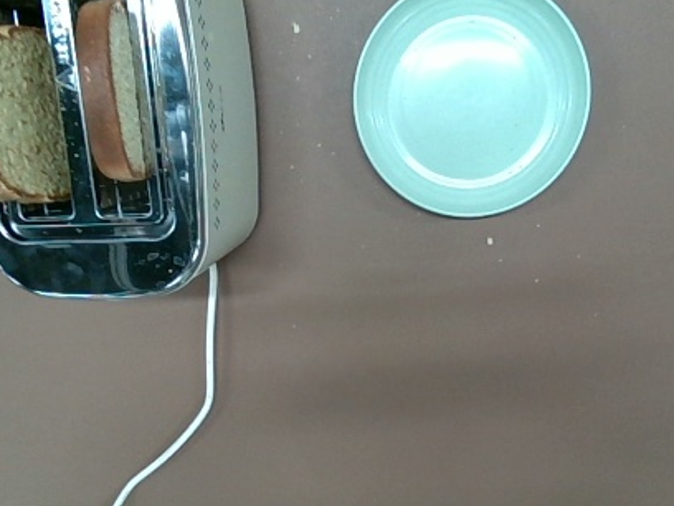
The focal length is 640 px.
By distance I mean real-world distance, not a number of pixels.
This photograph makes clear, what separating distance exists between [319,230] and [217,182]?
0.532 feet

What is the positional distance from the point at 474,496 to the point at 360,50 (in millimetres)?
448

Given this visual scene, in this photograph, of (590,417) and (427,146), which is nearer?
(427,146)

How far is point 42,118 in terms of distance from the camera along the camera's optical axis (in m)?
0.428

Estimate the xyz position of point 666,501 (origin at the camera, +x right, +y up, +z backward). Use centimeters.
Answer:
(33.7, -25.4, -61.8)

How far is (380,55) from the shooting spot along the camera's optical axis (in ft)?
1.795

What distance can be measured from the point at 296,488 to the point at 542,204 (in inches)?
14.84

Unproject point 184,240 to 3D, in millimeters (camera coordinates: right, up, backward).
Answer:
(-99, 8, -425)

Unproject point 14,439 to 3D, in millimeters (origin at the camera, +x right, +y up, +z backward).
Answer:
(-336, -194, -674)

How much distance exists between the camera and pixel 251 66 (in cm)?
57.4

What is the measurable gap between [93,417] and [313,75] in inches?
15.97

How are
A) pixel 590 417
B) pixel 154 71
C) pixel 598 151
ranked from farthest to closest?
pixel 590 417 > pixel 598 151 > pixel 154 71

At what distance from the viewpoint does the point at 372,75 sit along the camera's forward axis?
551mm

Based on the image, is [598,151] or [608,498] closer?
[598,151]

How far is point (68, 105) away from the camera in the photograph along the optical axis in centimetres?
41.4

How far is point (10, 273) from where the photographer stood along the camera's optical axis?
439 mm

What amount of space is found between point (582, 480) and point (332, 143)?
41.6 cm

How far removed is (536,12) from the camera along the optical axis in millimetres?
526

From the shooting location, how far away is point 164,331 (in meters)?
0.633

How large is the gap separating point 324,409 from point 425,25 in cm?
36.8

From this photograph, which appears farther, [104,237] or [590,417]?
[590,417]

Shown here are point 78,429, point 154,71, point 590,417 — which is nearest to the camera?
point 154,71

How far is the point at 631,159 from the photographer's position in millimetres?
557
